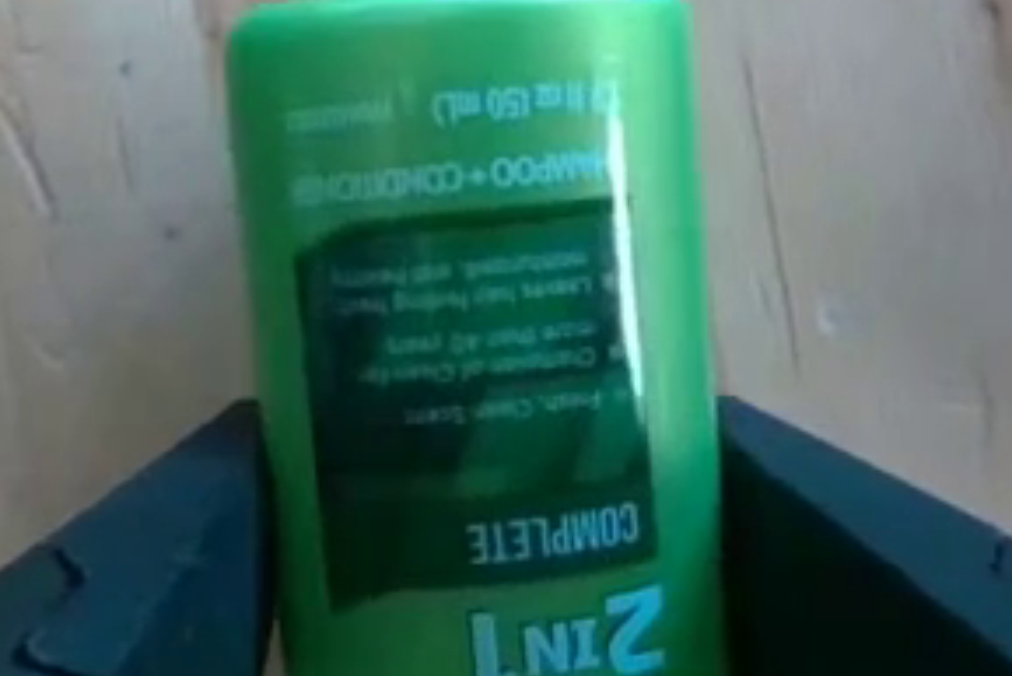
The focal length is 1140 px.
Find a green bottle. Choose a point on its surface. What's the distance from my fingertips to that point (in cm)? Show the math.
Where the fingertips would meet: at (504, 432), depth ≈ 10.9 cm
Green bottle: at (474, 453), depth ≈ 8.3 cm
Forward = object depth − fingertip depth = 8.3 − 10.9 = -2.6 cm
Right of the fingertips ≈ -0.5 cm
Down from the fingertips ≈ -0.3 cm
Total distance = √(forward² + right² + down²) = √((-2.6)² + (-0.5)² + (-0.3)²) = 2.7 cm
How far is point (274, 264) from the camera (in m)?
0.086
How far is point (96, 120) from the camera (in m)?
0.107
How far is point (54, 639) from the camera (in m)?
0.061
